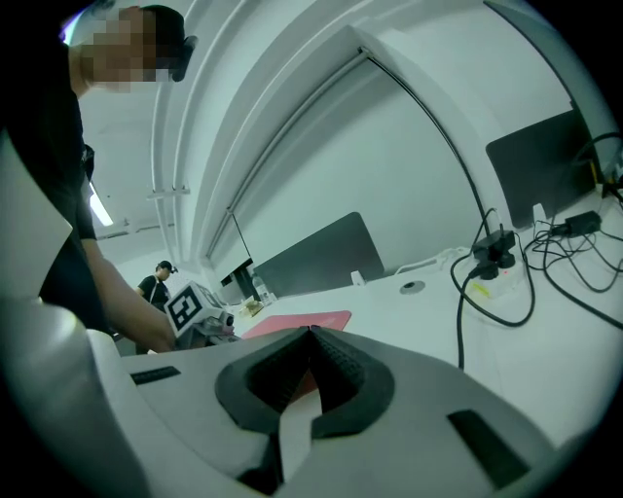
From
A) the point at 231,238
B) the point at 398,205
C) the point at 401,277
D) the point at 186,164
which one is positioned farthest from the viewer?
the point at 231,238

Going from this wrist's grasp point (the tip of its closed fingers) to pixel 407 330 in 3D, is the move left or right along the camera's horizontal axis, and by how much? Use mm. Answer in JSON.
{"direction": "right", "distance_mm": 177}

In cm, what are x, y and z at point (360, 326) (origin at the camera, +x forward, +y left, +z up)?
(29.9, -11.0, -16.6)

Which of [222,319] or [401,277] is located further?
[401,277]

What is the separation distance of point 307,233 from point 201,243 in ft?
6.98

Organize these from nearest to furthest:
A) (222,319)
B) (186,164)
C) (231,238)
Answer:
(222,319) → (186,164) → (231,238)

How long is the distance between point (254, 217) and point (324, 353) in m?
1.39

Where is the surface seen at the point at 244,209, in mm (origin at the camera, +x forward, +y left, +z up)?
(1373, 665, 425)

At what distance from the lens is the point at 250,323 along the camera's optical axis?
0.66 m

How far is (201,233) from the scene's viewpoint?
2005mm

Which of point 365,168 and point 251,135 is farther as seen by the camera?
point 251,135

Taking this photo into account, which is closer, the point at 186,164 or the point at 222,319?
the point at 222,319

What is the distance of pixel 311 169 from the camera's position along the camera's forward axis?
0.82m

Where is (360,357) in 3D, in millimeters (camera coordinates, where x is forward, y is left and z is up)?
(64, -25, -54)

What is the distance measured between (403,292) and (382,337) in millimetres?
160

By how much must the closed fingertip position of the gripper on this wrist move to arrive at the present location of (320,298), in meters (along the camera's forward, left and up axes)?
(0.488, -0.046, -0.138)

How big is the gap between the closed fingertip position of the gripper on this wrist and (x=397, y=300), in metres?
0.31

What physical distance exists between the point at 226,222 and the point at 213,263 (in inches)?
53.28

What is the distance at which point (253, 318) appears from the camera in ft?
2.36

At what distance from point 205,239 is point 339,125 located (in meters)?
2.36

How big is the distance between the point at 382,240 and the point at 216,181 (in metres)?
1.60

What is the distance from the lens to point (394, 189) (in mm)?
590

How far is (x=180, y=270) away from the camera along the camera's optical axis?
280.9cm

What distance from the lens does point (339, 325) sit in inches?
13.40

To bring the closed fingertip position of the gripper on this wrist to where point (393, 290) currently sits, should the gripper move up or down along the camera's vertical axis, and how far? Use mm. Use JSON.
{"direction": "down", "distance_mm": 54}

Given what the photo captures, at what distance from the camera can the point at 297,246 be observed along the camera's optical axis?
0.66m

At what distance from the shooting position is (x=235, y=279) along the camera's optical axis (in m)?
2.17
